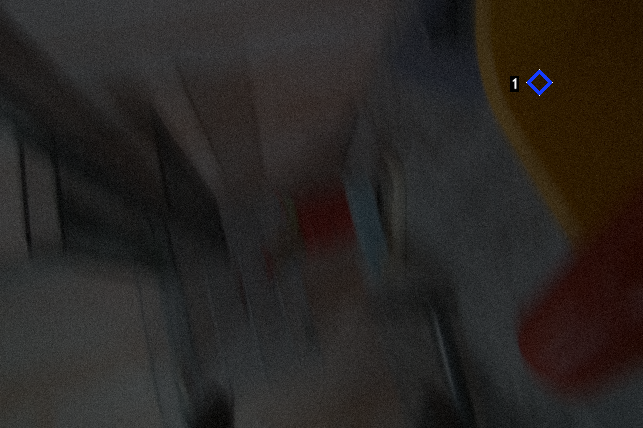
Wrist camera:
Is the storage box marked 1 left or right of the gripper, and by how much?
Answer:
right: 73 millimetres
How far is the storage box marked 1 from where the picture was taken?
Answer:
116 millimetres
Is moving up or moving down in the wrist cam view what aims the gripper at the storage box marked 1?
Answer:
up
